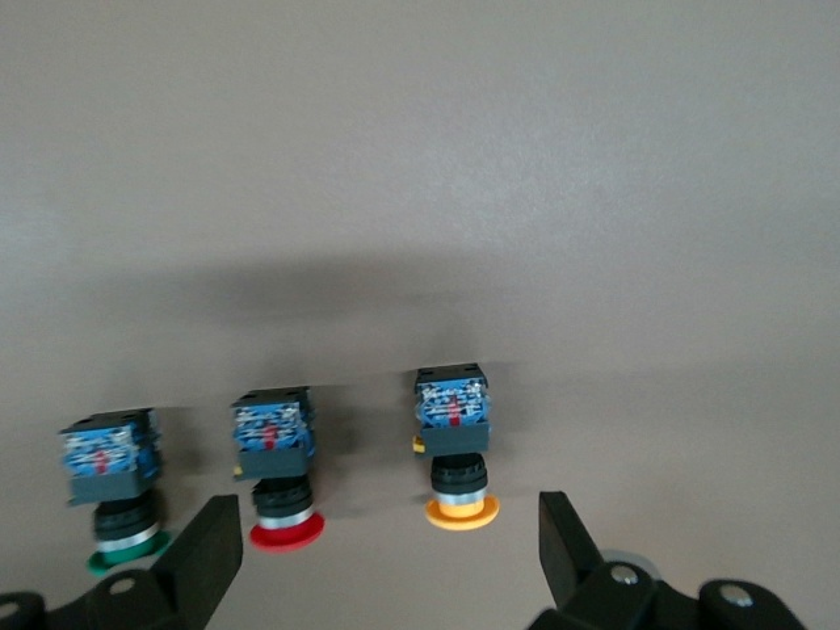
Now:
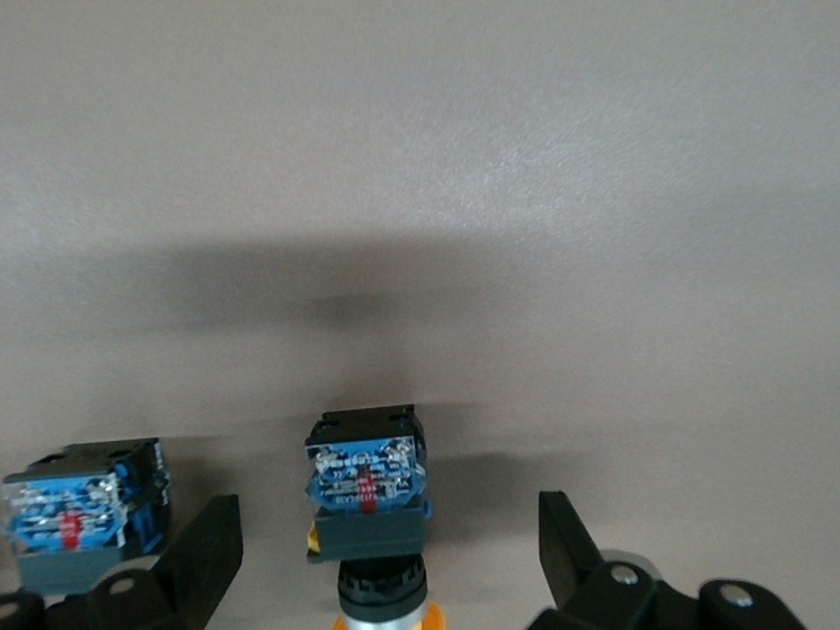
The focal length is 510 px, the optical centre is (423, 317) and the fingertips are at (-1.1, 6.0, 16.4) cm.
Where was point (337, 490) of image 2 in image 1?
[436, 411]
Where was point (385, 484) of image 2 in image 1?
[466, 407]
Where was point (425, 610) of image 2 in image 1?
[486, 493]
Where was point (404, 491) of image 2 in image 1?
[478, 411]
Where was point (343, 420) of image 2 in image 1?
[434, 371]
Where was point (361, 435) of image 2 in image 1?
[449, 377]
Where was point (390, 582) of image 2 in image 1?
[467, 470]
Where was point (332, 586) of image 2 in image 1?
[424, 481]
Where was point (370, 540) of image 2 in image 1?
[455, 442]
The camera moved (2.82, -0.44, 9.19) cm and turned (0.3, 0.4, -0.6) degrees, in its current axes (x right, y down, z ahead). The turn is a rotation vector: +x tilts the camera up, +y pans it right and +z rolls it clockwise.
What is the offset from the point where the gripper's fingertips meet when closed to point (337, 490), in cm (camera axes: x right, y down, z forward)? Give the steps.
Same point in image 1: (436, 411)
Lens distortion: small
With the camera's turn undone = (436, 411) rotated by (-0.3, -0.4, 0.6) degrees = (431, 414)
Parallax in x = 431 - 337 = 94 px
Pixels from centre = 431 - 423 = 8 px
Depth = (focal length · move right - pixels from centre · move ahead) / parallax = (510 · 2.82 - 8 · 9.19) / 94 = (1438.2 - 73.52) / 94 = 1364.68 / 94 = 14.5 cm
Right of the camera = (x - centre x) · depth / focal length = (337 - 423) · 14.5 / 510 = -2.4 cm
Down from the camera = (y - centre y) · depth / focal length = (490 - 317) · 14.5 / 510 = 4.9 cm
Offset = (right, down, depth) - fingertips = (-2.4, 4.9, 14.5) - (-1.1, 6.0, 16.4) = (-1.3, -1.1, -1.9) cm
Between the fingers? maybe
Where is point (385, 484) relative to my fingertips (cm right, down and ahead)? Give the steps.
Same point in image 1: (466, 407)
Lens distortion: small
With the camera's turn undone = (466, 407) rotated by (-0.3, -0.4, 0.6) degrees = (461, 410)
Parallax in x = 461 - 385 = 76 px
Pixels from centre = 461 - 423 = 38 px
Depth = (focal length · move right - pixels from centre · move ahead) / parallax = (510 · 2.82 - 38 · 9.19) / 76 = (1438.2 - 349.22) / 76 = 1088.98 / 76 = 14.3 cm
Right of the camera = (x - centre x) · depth / focal length = (385 - 423) · 14.3 / 510 = -1.1 cm
Down from the camera = (y - centre y) · depth / focal length = (484 - 317) · 14.3 / 510 = 4.7 cm
Offset = (right, down, depth) - fingertips = (-1.1, 4.7, 14.3) - (-1.1, 6.0, 16.4) = (0.0, -1.3, -2.1) cm
Between the fingers? maybe
